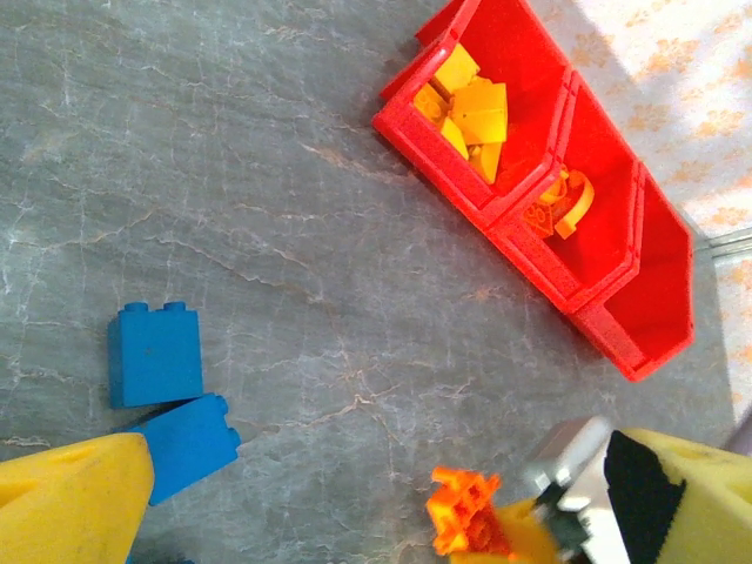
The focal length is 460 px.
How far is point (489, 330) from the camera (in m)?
0.378
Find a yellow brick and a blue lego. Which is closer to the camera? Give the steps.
Yellow brick: at (478, 105), depth ≈ 35.7 cm
Blue lego: at (153, 346), depth ≈ 19.3 cm
Comparison: 19.3 < 35.7
Answer: blue lego
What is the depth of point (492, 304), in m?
0.389
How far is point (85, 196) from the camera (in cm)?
21.8
